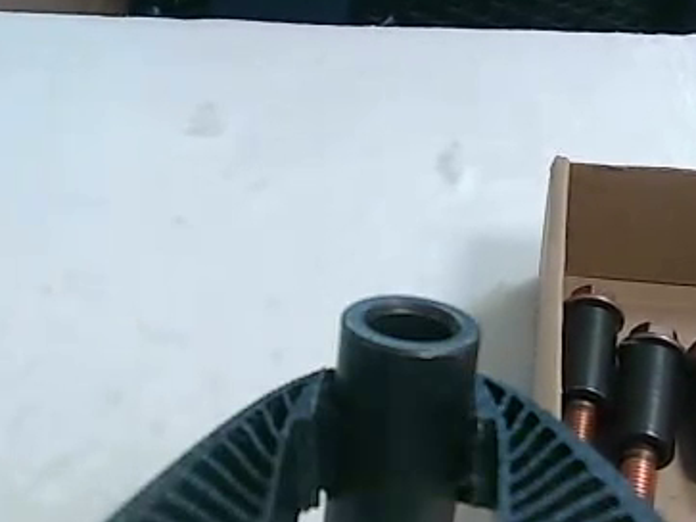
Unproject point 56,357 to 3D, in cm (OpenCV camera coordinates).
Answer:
(-9.3, 3.1, 28.9)

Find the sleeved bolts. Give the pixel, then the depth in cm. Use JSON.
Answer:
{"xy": [647, 398], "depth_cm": 23.4}

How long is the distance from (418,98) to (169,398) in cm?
18.9

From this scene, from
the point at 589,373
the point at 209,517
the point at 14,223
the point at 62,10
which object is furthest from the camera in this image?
the point at 62,10

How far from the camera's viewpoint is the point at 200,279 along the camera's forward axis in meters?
0.312

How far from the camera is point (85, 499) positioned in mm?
247

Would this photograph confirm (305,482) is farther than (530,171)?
No

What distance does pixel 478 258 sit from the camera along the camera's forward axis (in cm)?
30.9

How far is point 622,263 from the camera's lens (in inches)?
11.30

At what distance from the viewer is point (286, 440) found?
0.115 meters

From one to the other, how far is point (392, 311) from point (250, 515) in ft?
0.143

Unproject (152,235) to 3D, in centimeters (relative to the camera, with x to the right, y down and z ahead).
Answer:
(-7.3, -1.0, 33.3)

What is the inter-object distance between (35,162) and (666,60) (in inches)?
11.39

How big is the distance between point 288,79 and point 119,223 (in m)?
0.118

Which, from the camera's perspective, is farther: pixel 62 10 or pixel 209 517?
pixel 62 10

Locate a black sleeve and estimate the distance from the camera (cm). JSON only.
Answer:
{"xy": [403, 359], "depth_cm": 11.9}

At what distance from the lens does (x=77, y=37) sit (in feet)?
1.511

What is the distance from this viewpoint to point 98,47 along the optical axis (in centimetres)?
44.9

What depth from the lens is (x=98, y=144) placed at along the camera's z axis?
0.381 meters
